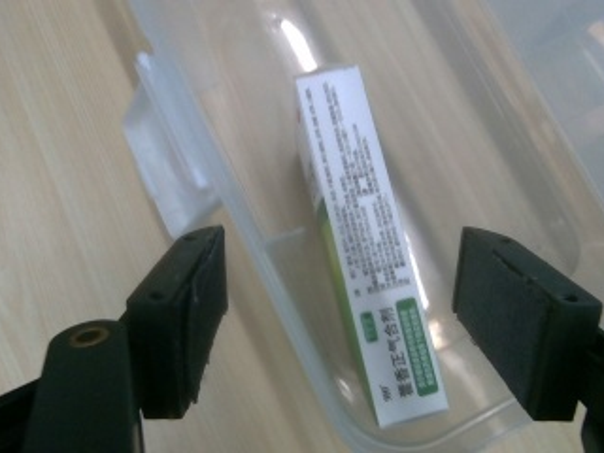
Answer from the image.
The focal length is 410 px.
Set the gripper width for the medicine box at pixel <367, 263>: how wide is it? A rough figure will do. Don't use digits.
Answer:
three centimetres
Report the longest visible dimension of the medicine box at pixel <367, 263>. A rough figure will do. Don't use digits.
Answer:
fourteen centimetres
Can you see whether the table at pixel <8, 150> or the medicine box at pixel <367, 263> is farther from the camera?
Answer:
the table
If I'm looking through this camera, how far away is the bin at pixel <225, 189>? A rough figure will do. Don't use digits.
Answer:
sixteen centimetres
